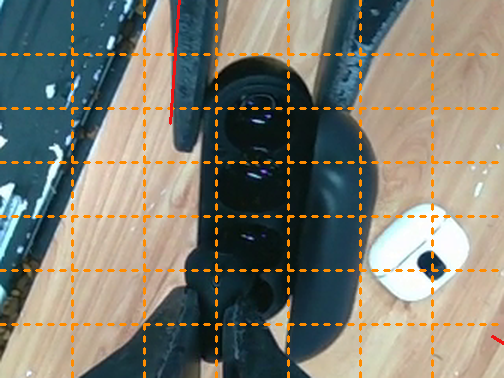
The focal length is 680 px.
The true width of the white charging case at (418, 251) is 5.4 cm.
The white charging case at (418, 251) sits 37.5 cm from the camera.
